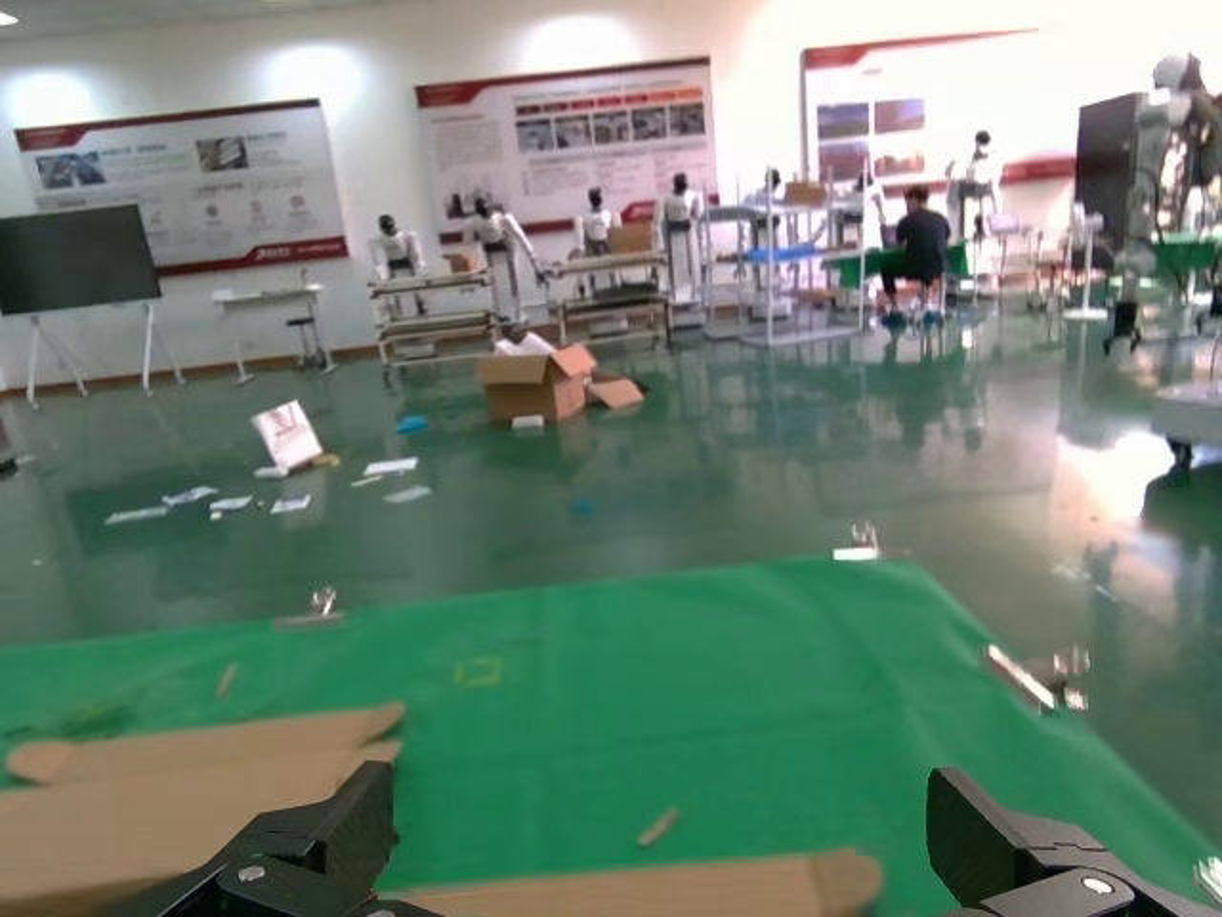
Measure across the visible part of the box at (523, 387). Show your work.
Real size ~ 60.6 cm
Edges: (486, 391), (585, 382)
Size in pixels = sqrt((585 - 486)**2 + (391 - 382)**2) = 99 px
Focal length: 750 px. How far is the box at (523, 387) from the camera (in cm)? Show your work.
Distance = focal length * real size / size in pixels = 750 * 60.6 / 99 = 459.1 cm
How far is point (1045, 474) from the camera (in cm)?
320.2
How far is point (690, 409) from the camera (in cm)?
479.0
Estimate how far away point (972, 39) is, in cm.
694.2
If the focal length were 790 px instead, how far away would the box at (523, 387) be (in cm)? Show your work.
Distance = focal length * real size / size in pixels = 790 * 60.6 / 99 = 483.6 cm
